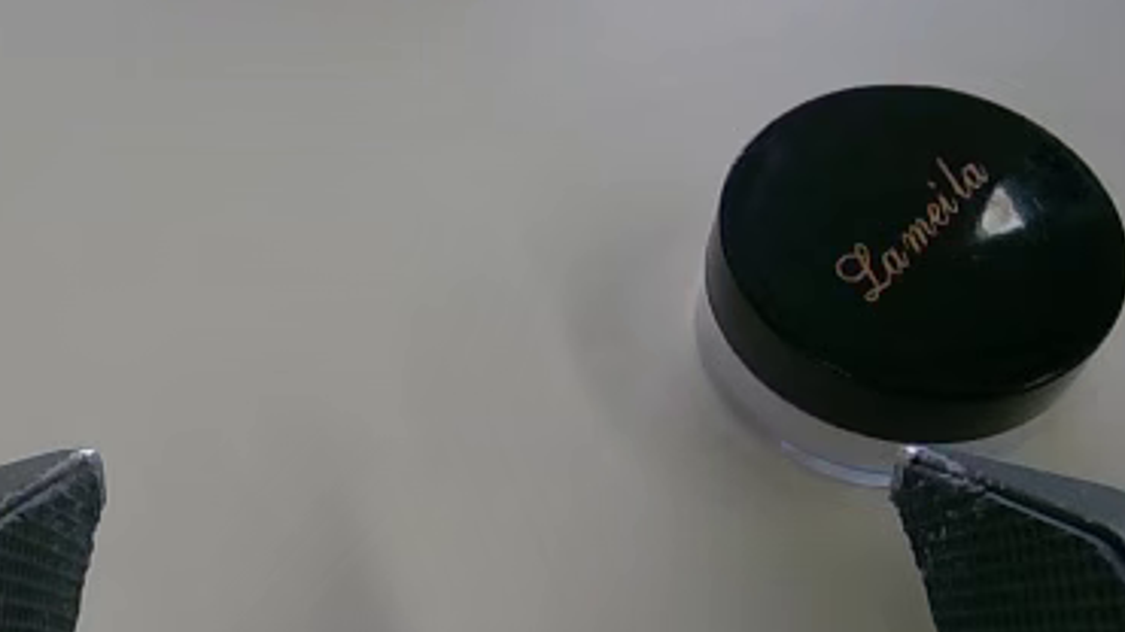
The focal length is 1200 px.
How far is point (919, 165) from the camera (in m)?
0.160
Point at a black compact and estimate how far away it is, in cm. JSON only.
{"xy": [916, 268], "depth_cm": 15.2}
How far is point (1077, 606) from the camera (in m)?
0.075
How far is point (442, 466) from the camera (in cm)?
17.3
